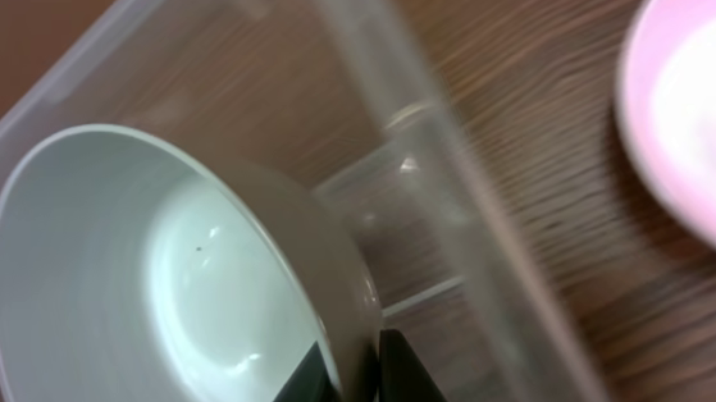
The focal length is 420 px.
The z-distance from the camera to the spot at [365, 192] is 9 inches.
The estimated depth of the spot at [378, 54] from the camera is 9 inches.
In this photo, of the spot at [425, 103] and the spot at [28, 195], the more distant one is the spot at [425, 103].
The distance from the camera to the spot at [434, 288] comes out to 8 inches.
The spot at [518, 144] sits 7 inches from the camera.
